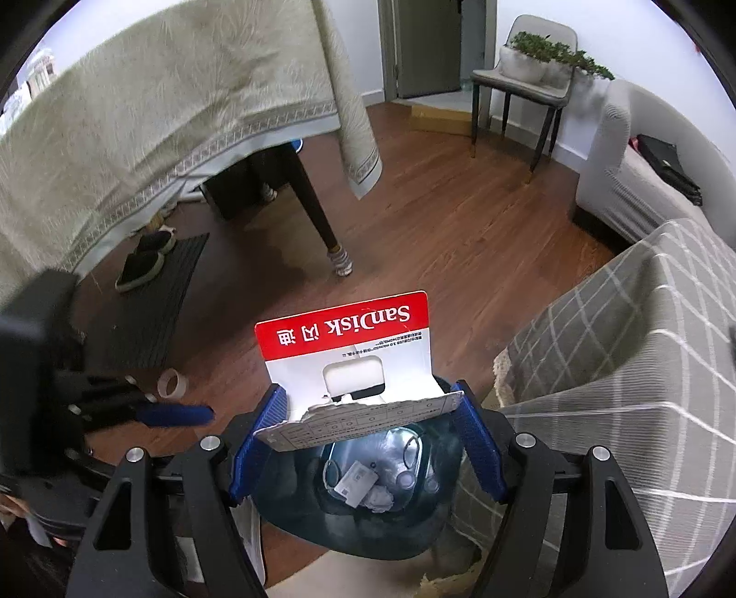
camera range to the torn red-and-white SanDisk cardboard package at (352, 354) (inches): 4.8
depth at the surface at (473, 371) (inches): 23.8
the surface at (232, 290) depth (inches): 31.4
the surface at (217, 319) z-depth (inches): 29.2
